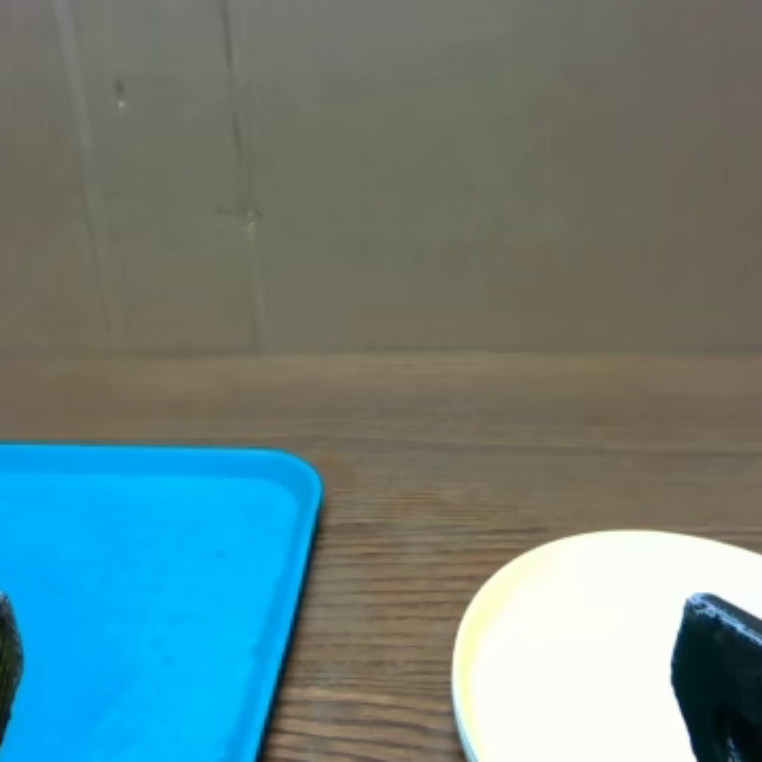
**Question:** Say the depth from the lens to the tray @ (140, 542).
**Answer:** Looks like 0.398 m.

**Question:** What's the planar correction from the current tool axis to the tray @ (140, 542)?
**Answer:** In gripper coordinates, pointing the fingers straight at the tray @ (140, 542) calls for a shift of 0.119 m to the left and 0.181 m down.

